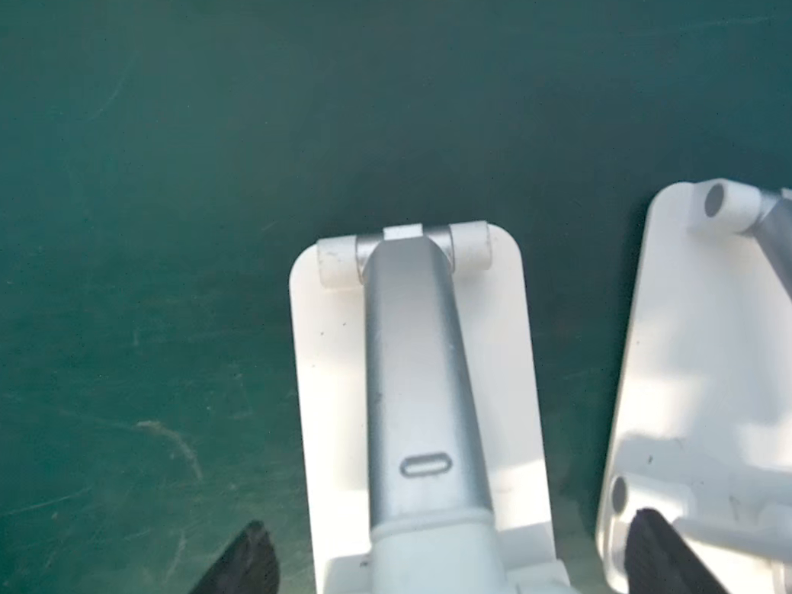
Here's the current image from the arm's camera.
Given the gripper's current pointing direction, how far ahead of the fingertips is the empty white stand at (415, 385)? The remaining forward travel before the fingers are even with the empty white stand at (415, 385) is 0.4 inches.
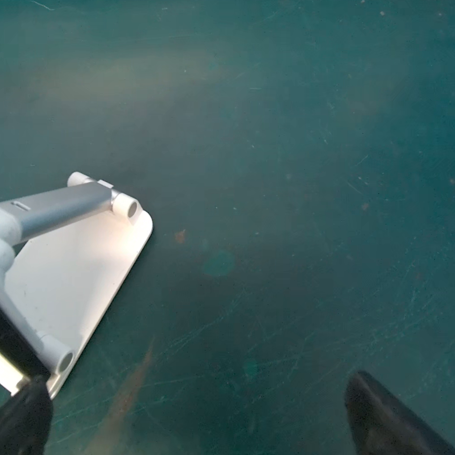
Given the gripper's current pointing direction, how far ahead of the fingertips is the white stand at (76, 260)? The remaining forward travel before the fingers are even with the white stand at (76, 260) is 3.6 inches.
